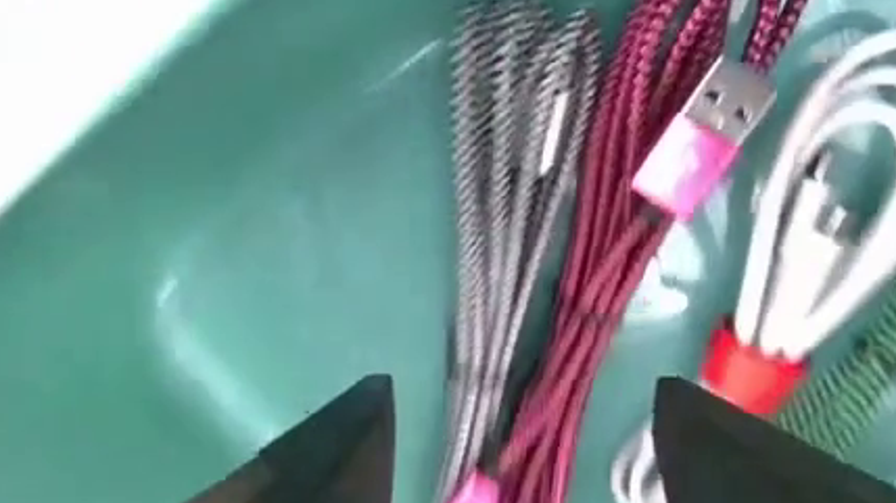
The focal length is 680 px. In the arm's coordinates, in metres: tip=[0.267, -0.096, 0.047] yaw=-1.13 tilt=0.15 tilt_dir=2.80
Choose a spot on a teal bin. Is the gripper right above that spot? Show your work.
Teal bin: at (122, 184)
Where the gripper would land: (548, 283)
Offset right in the picture ≈ -0.106 m
Offset up in the picture ≈ 0.018 m
Picture right, in the arm's axes = (cos(yaw), sin(yaw)) = (cos(-1.13), sin(-1.13)) = (0.427, -0.904)
Picture up, in the arm's axes = (-sin(yaw), cos(yaw)) = (0.904, 0.427)
Move = offset right × picture right + offset up × picture up = -0.106 × (0.427, -0.904) + 0.018 × (0.904, 0.427) = (-0.029, 0.104) m
New position = tip + move = (0.267, -0.096) + (-0.029, 0.104) = (0.238, 0.008) m
Length of the move = √((-0.029)² + 0.104²) = 0.108 m
Lined up (within 0.02 m)? 0.108 ≥ 0.02, so no
